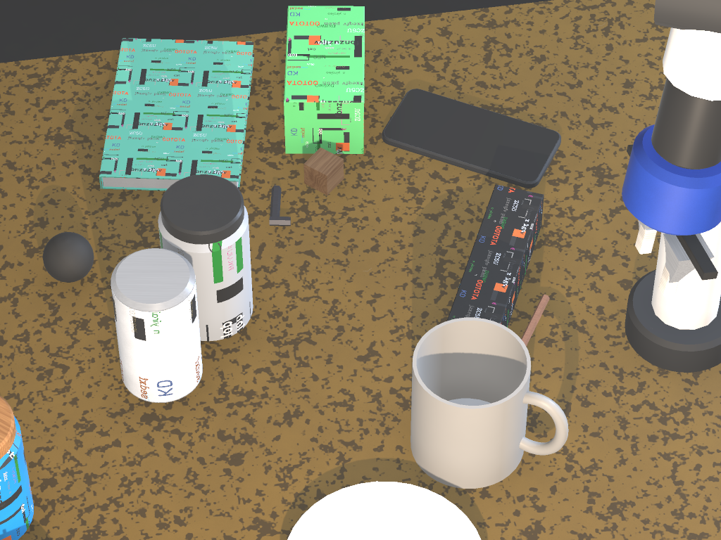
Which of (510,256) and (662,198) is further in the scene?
(510,256)

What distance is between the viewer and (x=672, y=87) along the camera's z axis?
4.646 ft

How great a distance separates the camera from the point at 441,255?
6.707 ft

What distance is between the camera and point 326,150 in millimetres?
2093

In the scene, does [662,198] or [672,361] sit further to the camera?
[672,361]

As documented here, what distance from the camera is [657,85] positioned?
2184mm

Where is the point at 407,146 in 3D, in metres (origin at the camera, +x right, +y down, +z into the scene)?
(0.042, -0.110, 2.122)

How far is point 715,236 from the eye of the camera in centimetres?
186.2

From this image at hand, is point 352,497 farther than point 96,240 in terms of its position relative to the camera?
No

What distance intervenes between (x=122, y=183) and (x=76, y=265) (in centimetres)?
12.4

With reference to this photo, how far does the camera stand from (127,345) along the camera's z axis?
1891mm

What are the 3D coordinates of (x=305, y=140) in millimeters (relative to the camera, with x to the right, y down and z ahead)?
(-48, -114, 2113)

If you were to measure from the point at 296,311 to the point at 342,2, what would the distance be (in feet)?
5.505

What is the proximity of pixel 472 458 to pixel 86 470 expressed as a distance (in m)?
0.306

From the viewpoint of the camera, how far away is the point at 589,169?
2.113 meters

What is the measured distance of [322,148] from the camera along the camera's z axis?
6.953 ft

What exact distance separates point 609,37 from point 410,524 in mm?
594
